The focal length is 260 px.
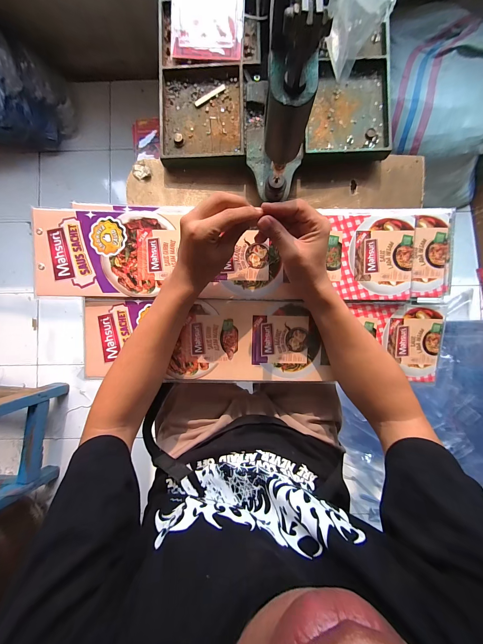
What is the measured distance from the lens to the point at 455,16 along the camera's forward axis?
0.869m

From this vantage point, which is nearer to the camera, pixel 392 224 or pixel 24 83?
pixel 392 224

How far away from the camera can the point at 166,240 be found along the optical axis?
399 mm

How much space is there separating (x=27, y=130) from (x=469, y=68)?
5.568 feet

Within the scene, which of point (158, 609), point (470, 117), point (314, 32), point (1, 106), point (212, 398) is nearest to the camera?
point (314, 32)

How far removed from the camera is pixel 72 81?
111.5 cm

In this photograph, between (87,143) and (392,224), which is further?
(87,143)

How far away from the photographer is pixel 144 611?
194mm

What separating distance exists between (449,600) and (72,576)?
0.301 metres

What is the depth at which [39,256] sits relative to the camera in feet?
1.293

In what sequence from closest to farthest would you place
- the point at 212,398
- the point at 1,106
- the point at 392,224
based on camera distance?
the point at 392,224 < the point at 212,398 < the point at 1,106

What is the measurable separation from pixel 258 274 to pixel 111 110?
4.678ft

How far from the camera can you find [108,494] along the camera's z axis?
0.878 feet

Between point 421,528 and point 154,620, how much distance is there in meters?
0.252

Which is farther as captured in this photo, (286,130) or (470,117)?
(470,117)

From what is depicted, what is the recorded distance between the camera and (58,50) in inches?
41.79

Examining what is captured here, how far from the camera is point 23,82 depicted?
101.1cm

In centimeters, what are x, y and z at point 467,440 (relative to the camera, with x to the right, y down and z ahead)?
(96.1, 50.4, 109.5)

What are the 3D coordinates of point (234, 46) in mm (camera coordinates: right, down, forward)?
(-12, -433, 406)

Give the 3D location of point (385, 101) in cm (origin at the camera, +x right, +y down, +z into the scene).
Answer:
(22.4, -34.4, 40.2)

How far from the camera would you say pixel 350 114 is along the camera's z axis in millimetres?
408

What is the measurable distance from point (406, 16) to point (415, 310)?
1183 millimetres

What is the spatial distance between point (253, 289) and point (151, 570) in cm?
33.5
